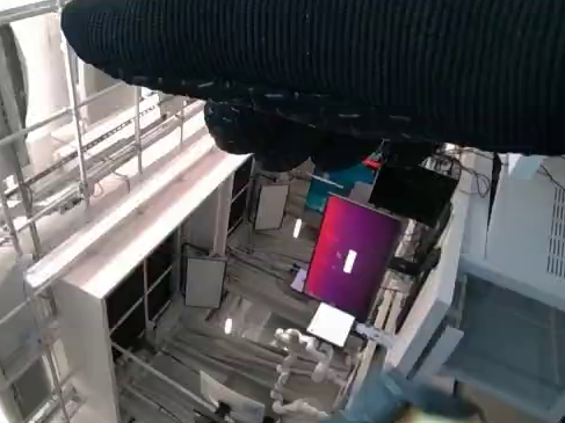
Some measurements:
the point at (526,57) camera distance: 55 mm
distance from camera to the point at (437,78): 59 mm
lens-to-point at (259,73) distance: 68 mm
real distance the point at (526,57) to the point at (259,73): 35 mm
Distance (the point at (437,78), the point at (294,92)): 20 mm
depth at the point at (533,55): 54 mm
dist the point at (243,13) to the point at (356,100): 20 mm
